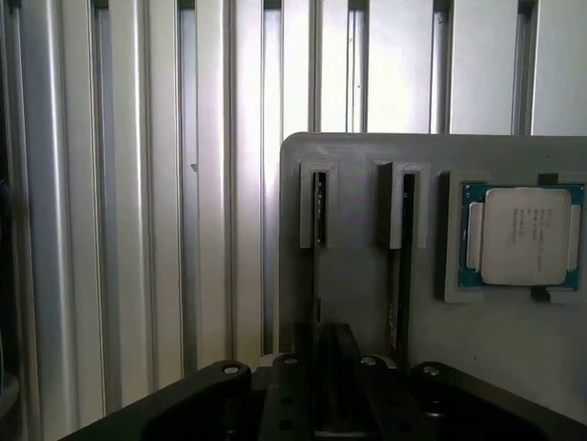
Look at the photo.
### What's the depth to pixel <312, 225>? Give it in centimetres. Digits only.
15.0

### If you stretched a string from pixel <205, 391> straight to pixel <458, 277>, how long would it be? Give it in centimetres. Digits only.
12.0

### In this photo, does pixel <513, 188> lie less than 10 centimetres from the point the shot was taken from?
no

